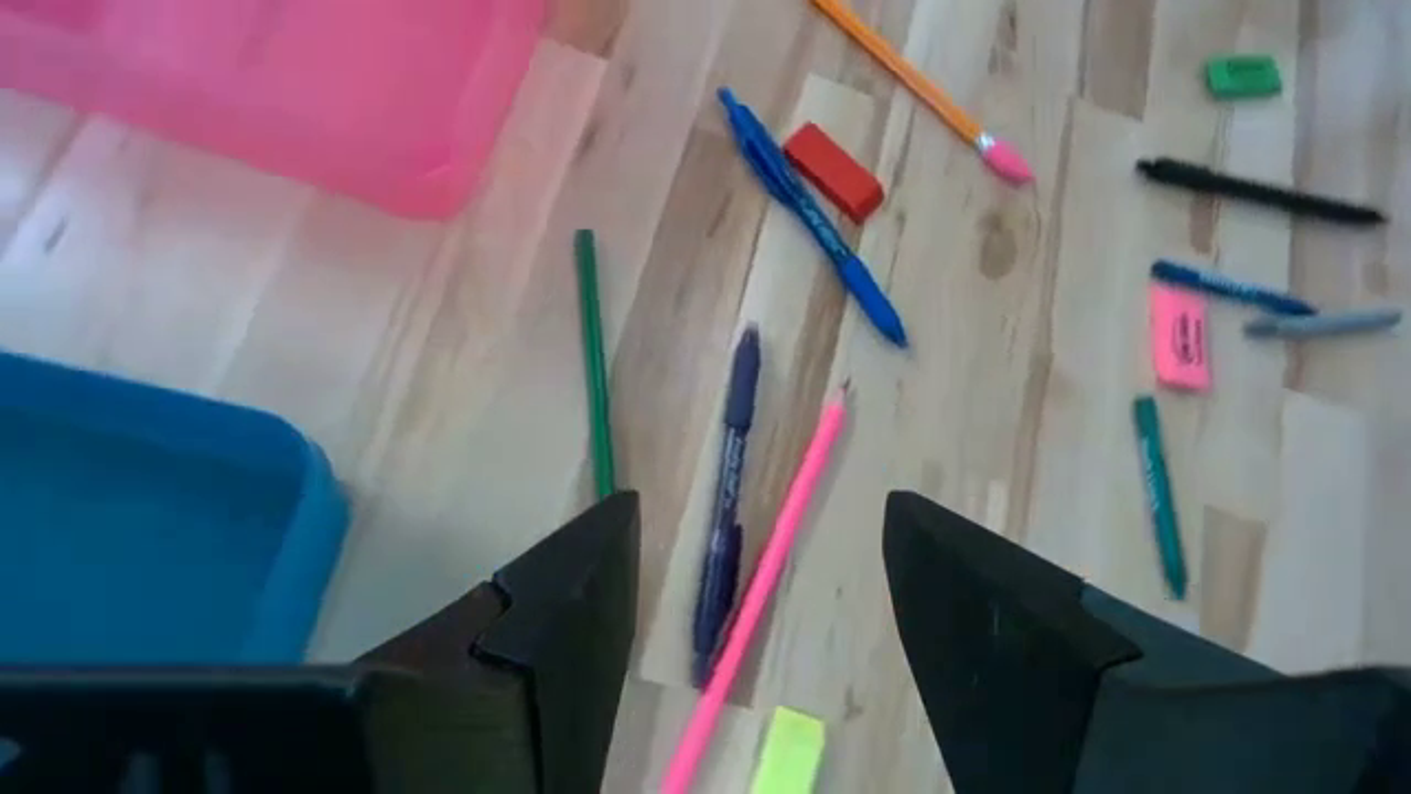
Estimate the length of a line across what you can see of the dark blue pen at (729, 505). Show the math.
True size ≈ 14.0 cm
Opposite edges: (703, 683), (756, 330)
Size in pixels = sqrt((756 - 703)^2 + (683 - 330)^2) = 357 px
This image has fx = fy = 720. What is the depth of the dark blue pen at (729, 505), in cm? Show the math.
Depth = focal length * true size / size in pixels = 720 * 14.0 / 357 = 28.2 cm
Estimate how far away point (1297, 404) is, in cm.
34.3
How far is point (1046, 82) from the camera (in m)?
0.365
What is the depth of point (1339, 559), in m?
0.326
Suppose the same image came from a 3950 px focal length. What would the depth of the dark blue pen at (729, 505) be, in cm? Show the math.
Depth = focal length * true size / size in pixels = 3950 * 14.0 / 357 = 154.9 cm
